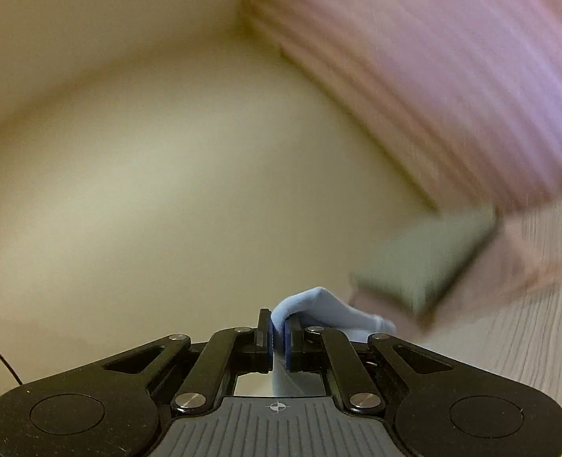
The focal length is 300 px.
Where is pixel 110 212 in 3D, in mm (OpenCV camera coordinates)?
(-609, -65, 941)

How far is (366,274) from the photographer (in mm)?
874

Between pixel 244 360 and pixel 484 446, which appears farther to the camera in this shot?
pixel 244 360

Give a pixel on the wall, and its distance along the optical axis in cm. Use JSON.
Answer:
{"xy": [158, 146], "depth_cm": 106.2}

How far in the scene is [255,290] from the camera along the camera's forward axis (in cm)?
98.6

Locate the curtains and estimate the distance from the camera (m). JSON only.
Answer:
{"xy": [457, 67], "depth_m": 0.820}

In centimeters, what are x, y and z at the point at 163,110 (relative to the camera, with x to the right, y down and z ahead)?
(-49.2, -50.2, 111.8)

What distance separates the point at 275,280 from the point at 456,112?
94.6 centimetres

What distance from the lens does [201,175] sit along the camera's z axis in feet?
3.49

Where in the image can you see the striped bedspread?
[536,346]

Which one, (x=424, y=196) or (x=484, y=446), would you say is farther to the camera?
(x=424, y=196)

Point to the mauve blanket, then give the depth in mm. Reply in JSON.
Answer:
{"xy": [517, 261], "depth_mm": 530}

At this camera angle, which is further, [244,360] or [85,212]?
[85,212]

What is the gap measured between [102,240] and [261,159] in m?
0.67

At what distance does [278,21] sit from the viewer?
1.21 meters

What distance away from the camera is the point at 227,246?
100.6cm

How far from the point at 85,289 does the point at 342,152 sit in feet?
3.71

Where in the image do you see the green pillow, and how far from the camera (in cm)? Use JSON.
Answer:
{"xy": [429, 258], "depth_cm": 68.6}

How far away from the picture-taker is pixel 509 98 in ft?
2.43

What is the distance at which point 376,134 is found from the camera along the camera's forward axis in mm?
1283

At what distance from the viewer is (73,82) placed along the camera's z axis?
1056 mm

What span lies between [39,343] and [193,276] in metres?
0.65
